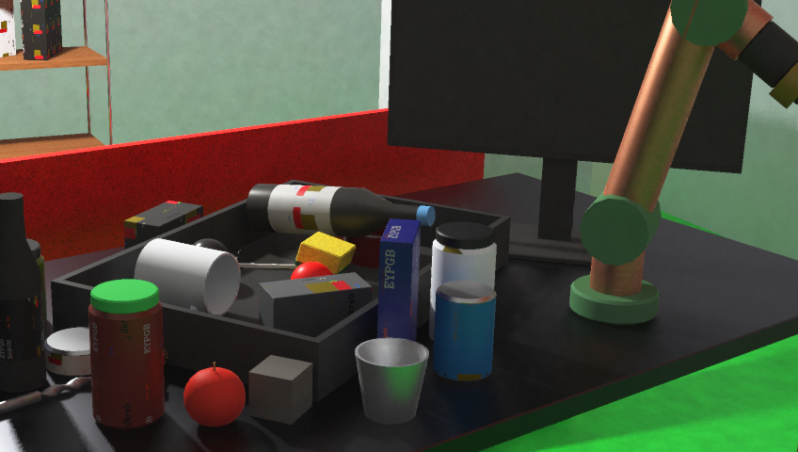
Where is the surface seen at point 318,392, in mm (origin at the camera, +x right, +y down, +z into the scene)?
(-95, 195, 1470)

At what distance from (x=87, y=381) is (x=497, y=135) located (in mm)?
827

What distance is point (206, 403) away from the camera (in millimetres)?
1368

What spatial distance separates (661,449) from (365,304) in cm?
185.6

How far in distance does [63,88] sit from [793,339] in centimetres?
295.7

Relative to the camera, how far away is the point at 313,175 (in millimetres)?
2343

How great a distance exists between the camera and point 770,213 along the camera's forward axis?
484.4 centimetres

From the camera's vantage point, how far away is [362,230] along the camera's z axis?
188.1cm

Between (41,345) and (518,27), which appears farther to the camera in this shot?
(518,27)

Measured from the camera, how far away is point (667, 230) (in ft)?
7.152

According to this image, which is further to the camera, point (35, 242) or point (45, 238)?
point (45, 238)

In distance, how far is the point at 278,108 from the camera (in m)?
5.512

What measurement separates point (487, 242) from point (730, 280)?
0.526 m

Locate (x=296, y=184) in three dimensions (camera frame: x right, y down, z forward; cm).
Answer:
(-17.3, -7.1, 211.7)

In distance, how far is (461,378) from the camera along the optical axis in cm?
153.1

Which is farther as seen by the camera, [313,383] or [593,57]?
[593,57]

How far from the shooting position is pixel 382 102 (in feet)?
11.826
